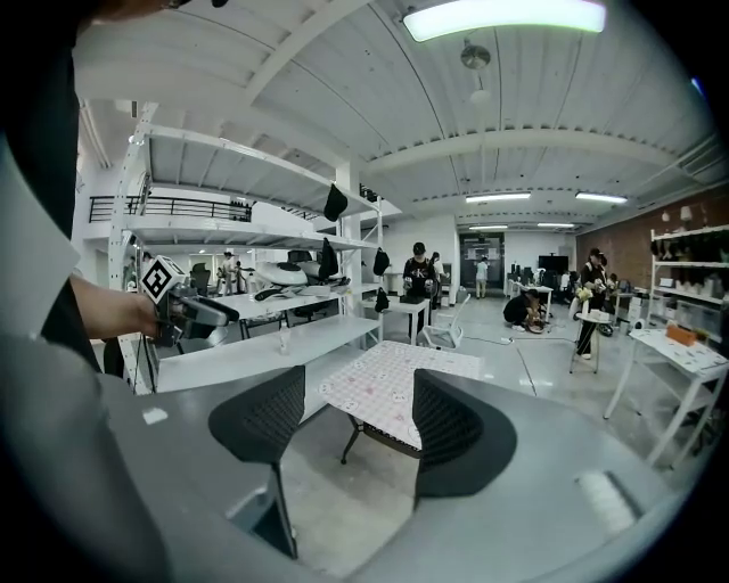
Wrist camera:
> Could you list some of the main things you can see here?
Shelves, tables, people, a white chair, ceiling lights, black gripper fingers
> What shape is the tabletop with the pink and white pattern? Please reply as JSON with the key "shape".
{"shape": "rectangular"}
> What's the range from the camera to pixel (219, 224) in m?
Approximately 0.62 m.
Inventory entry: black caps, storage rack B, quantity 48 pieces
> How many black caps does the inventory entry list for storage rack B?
The entry lists 48 pieces.
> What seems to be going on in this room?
Several people appear to be working at different spots around a workshop, and someone at the left is holding a handheld device.
